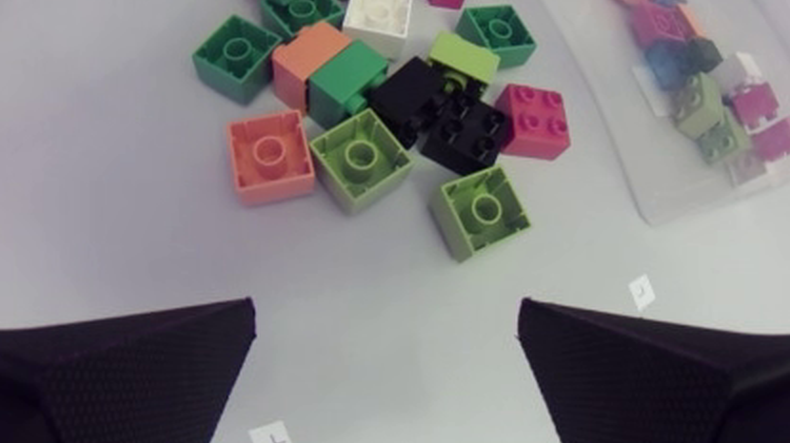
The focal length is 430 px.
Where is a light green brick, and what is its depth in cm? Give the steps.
Position in the image: (478, 213)
Edges: (461, 180), (494, 244)
Apparent size = √((494 − 461)² + (244 − 180)²) = 72 px
True size ≈ 3.2 cm
Distance = focal length × true size / apparent size = 430 × 3.2 / 72 = 19.1 cm
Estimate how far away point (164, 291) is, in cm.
16.3
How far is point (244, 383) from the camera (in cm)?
15.7
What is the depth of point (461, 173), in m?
0.203
